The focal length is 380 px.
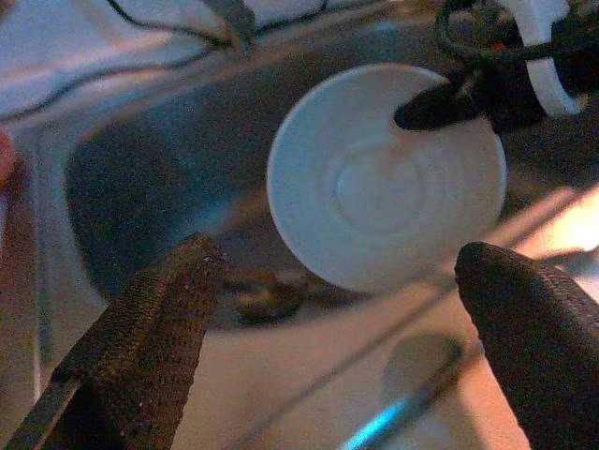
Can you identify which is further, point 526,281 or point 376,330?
point 376,330

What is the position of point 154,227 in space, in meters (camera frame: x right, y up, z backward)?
(-0.158, 0.000, -0.412)

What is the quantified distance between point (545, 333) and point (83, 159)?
0.36 m

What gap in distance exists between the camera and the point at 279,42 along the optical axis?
453 mm

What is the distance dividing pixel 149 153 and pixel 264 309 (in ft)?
0.68

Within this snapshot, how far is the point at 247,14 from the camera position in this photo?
441 millimetres

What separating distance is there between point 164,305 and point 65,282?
146mm

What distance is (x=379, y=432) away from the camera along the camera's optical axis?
0.11 metres

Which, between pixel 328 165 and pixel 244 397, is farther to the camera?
pixel 328 165

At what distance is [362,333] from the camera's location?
0.425 feet

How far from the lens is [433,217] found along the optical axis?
0.904 feet

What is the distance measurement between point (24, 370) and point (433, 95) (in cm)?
25.2

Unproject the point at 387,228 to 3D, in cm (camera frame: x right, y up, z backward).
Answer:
(6.6, -0.1, -29.0)

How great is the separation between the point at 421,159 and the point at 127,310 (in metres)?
0.25

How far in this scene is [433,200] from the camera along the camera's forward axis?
0.28 m

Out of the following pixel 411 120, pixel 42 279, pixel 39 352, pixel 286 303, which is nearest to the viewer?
pixel 39 352

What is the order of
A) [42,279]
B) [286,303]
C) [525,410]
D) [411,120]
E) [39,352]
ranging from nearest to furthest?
[525,410] < [39,352] < [42,279] < [411,120] < [286,303]

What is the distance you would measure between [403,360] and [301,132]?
0.20m

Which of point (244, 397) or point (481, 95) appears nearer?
point (244, 397)

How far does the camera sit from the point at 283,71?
46.5 cm

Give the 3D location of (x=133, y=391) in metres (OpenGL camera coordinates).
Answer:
(-0.027, -0.026, -0.061)

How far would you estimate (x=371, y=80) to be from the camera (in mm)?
264

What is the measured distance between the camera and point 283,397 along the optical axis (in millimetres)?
117
